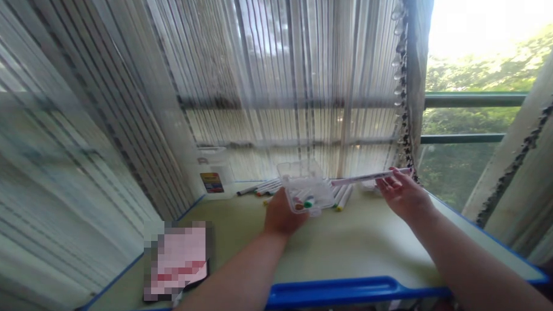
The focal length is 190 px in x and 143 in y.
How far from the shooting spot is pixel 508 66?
3723mm

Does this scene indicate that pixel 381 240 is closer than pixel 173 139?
Yes

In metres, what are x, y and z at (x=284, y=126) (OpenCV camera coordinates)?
(0.025, -0.096, 0.509)

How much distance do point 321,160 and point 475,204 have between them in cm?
55.9

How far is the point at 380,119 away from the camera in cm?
49.5

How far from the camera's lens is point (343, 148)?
0.537 meters

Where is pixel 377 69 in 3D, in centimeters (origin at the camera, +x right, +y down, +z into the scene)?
(23.5, -26.6, 43.8)

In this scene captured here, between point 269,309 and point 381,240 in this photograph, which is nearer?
point 269,309

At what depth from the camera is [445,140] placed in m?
0.519

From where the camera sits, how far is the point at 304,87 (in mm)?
454

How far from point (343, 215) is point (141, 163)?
442mm

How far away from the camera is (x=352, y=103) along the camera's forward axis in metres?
0.474

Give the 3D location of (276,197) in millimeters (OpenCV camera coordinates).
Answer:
(1, 104, 353)

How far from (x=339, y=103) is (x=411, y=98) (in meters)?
0.163

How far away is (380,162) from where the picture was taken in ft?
1.817

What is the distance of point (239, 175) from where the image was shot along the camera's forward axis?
632 mm

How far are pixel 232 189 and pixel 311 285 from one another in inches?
14.65

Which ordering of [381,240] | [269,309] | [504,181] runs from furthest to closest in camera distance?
[504,181] > [381,240] > [269,309]

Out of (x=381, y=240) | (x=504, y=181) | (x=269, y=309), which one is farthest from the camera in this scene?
(x=504, y=181)

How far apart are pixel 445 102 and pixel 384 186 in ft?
1.312

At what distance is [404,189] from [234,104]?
44.9 cm

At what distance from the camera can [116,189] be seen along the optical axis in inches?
25.36
